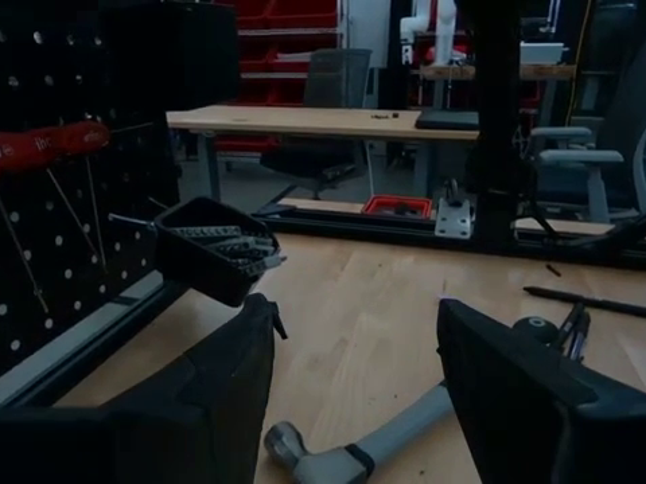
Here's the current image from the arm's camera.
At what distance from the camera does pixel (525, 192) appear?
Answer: 23.3 inches.
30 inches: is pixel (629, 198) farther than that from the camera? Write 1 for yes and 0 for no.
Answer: 1
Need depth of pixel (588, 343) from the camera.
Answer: 17.0 inches.
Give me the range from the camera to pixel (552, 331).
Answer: 15.8 inches.
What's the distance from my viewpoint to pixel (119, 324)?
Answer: 17.3 inches.
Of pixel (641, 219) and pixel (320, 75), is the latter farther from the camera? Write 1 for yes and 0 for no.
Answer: 1
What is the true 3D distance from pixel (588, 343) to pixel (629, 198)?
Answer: 59.4 inches.
